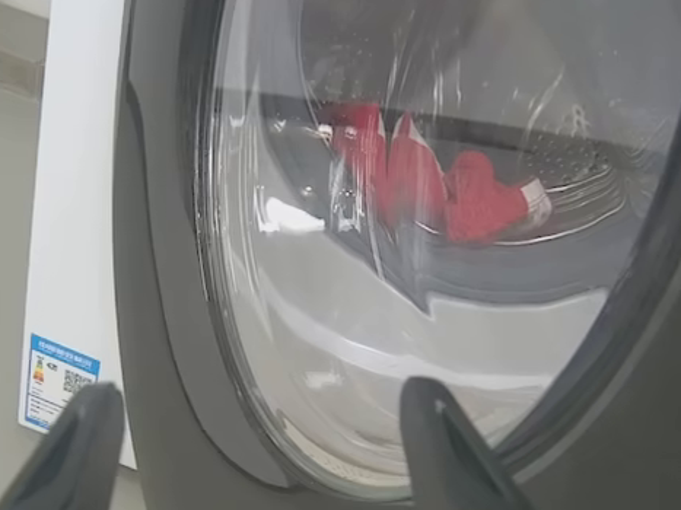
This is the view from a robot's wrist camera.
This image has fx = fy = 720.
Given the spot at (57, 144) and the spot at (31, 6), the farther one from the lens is the spot at (31, 6).
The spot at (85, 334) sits 23 in from the camera.
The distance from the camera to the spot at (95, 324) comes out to 23 in.
